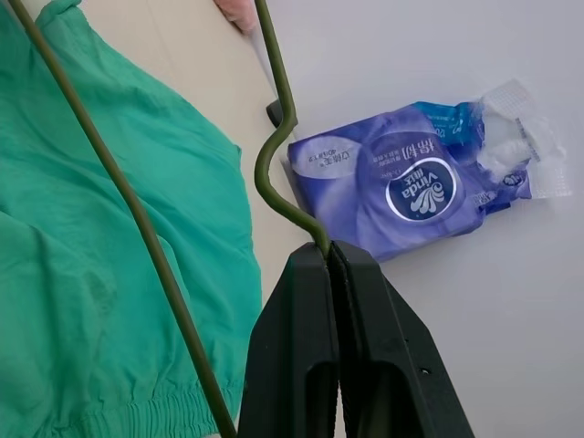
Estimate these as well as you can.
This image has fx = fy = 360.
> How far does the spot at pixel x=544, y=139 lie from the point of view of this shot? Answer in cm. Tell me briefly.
The camera sees the spot at pixel x=544, y=139 at a depth of 57.3 centimeters.
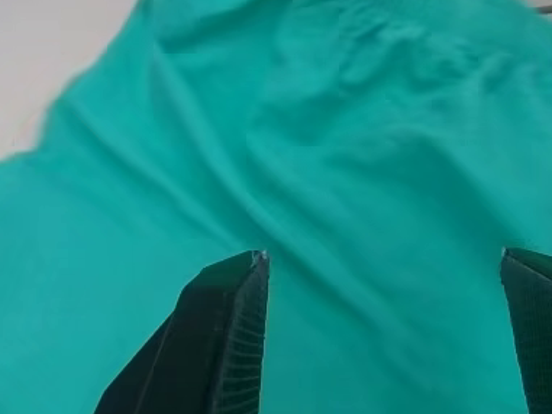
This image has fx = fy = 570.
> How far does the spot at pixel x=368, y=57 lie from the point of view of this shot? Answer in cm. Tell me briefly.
The camera sees the spot at pixel x=368, y=57 at a depth of 25.6 centimeters.
